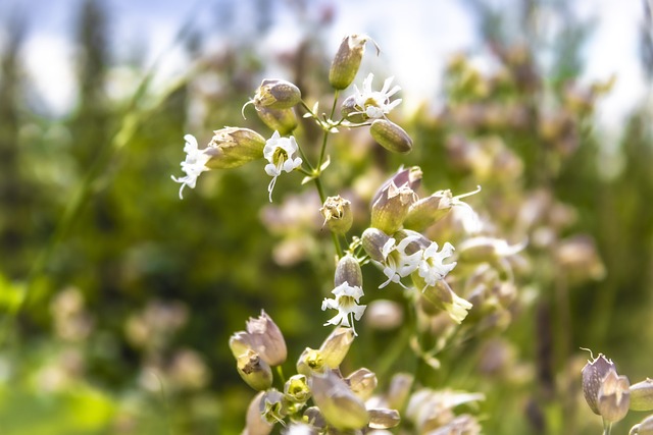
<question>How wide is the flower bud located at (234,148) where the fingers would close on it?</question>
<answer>1.0 cm</answer>
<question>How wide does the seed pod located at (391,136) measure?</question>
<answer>0.6 cm</answer>
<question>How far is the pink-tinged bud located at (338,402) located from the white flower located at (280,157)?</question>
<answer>6.8 cm</answer>
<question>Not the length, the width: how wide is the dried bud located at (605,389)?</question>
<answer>1.1 cm</answer>
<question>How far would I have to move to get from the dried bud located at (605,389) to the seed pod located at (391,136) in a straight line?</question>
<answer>8.1 cm</answer>
